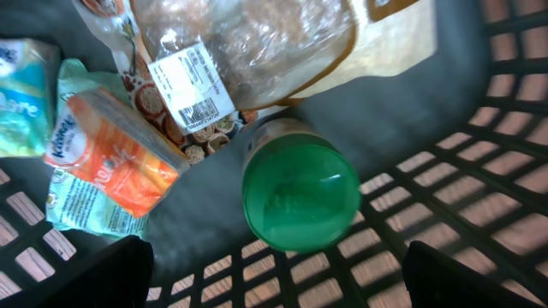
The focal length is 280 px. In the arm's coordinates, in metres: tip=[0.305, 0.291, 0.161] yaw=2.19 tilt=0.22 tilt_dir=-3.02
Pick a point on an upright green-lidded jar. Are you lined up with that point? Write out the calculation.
Upright green-lidded jar: at (299, 196)
Spot straight below the gripper: (261, 188)
Gap right in the picture: about 0.019 m
Gap up in the picture: about -0.004 m
Picture right, in the arm's axes = (cos(yaw), sin(yaw)) = (cos(2.19), sin(2.19)) = (-0.580, 0.814)
Picture up, in the arm's axes = (-sin(yaw), cos(yaw)) = (-0.814, -0.580)
Move = gap right * picture right + gap up * picture up = 0.019 * (-0.580, 0.814) + (-0.004) * (-0.814, -0.580) = (-0.008, 0.018) m
Target = tip + move = (0.305, 0.291) + (-0.008, 0.018) = (0.297, 0.309) m
Length of the move = sqrt((-0.008)^2 + 0.018^2) = 0.01970 m
Lined up (within 0.02 m)? 0.01970 < 0.02, so yes
